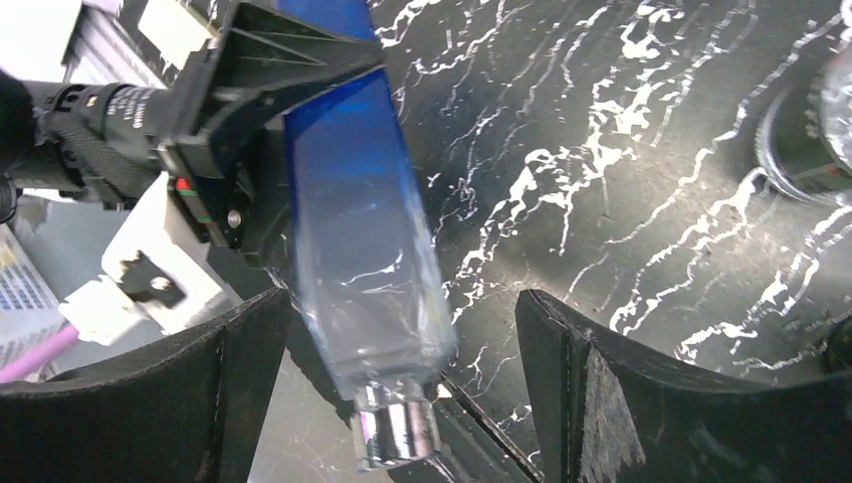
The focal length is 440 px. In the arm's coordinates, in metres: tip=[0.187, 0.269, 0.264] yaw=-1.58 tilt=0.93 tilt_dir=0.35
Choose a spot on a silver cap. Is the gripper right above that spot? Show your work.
Silver cap: at (395, 428)
Spot straight below the gripper: (538, 258)
Error right in the picture ~ -0.012 m
Error up in the picture ~ -0.053 m
Picture right, in the arm's axes = (cos(yaw), sin(yaw)) = (cos(-1.58), sin(-1.58)) = (-0.009, -1.000)
Picture up, in the arm's axes = (-sin(yaw), cos(yaw)) = (1.000, -0.009)
Move = error right * picture right + error up * picture up = -0.012 * (-0.009, -1.000) + (-0.053) * (1.000, -0.009) = (-0.053, 0.012) m
New position = tip + move = (0.187, 0.269) + (-0.053, 0.012) = (0.134, 0.281) m
Distance to move = sqrt((-0.053)**2 + 0.012**2) = 0.054 m
Lined up (within 0.02 m)? 0.054 >= 0.02, so no
